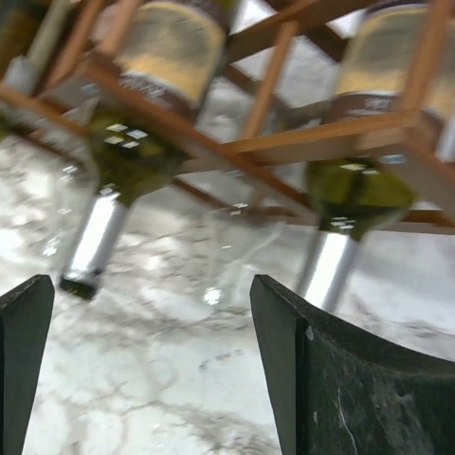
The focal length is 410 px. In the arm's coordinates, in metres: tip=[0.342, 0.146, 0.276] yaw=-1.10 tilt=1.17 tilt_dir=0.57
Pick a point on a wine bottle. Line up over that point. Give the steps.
Wine bottle: at (172, 49)
Spot straight below the gripper: (228, 325)
Error right in the image ≈ -0.008 m
Error up in the image ≈ 0.165 m
Image right, in the arm's axes = (cos(yaw), sin(yaw)) = (cos(-1.10), sin(-1.10)) = (0.454, -0.891)
Image up, in the arm's axes = (-sin(yaw), cos(yaw)) = (0.891, 0.454)
Move = error right · image right + error up · image up = -0.008 · (0.454, -0.891) + 0.165 · (0.891, 0.454) = (0.143, 0.082) m
New position = tip + move = (0.342, 0.146) + (0.143, 0.082) = (0.485, 0.228) m
Length of the move = √(0.143² + 0.082²) = 0.165 m
Lined up before moving (within 0.02 m)? 0.165 ≥ 0.02, so no
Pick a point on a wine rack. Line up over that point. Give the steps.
Wine rack: at (391, 136)
Spot straight below the gripper: (228, 325)
Error right in the image ≈ 0.096 m
Error up in the image ≈ 0.062 m
Image right, in the arm's axes = (cos(yaw), sin(yaw)) = (cos(-1.10), sin(-1.10)) = (0.454, -0.891)
Image up, in the arm's axes = (-sin(yaw), cos(yaw)) = (0.891, 0.454)
Move = error right · image right + error up · image up = 0.096 · (0.454, -0.891) + 0.062 · (0.891, 0.454) = (0.099, -0.057) m
New position = tip + move = (0.342, 0.146) + (0.099, -0.057) = (0.441, 0.089) m
Length of the move = √(0.099² + (-0.057)²) = 0.114 m
Lined up before moving (within 0.02 m)? 0.114 ≥ 0.02, so no
